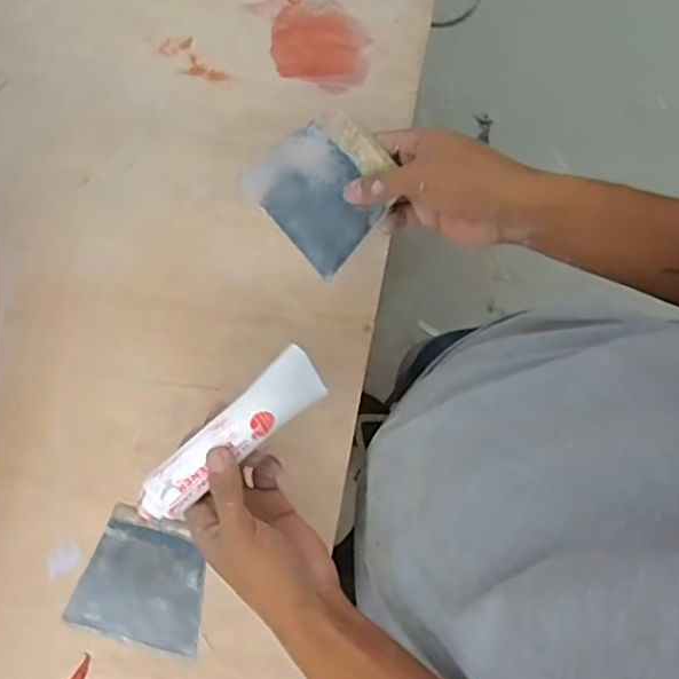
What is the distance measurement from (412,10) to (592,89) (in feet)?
3.648

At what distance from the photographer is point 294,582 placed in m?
0.445

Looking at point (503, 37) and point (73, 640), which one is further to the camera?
point (503, 37)

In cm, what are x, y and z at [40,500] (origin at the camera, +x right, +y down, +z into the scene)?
(-25.6, 13.7, 55.4)

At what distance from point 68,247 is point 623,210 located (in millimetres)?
455

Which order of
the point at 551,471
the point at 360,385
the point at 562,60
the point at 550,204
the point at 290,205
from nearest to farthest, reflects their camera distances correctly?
1. the point at 551,471
2. the point at 550,204
3. the point at 290,205
4. the point at 360,385
5. the point at 562,60

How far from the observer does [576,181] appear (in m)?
0.445

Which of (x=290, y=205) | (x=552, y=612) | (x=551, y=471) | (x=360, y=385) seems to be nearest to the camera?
(x=552, y=612)

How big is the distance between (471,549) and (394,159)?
0.934 ft

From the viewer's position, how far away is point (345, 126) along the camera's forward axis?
49.3cm

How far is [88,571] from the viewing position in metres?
0.541

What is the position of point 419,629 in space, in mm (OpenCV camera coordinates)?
(55, 201, 473)

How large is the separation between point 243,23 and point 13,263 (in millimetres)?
314

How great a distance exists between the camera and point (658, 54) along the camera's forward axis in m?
1.503

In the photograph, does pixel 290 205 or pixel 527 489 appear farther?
pixel 290 205

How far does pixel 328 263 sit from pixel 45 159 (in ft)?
0.973

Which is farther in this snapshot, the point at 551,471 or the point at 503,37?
the point at 503,37

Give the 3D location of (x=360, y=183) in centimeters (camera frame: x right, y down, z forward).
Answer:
(1.5, -11.8, 48.9)

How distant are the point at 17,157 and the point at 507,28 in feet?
4.246

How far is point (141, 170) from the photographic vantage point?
586 mm

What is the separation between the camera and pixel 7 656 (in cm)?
53.3

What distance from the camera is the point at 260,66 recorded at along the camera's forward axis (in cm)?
60.7

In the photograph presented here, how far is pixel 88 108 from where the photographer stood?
591 mm
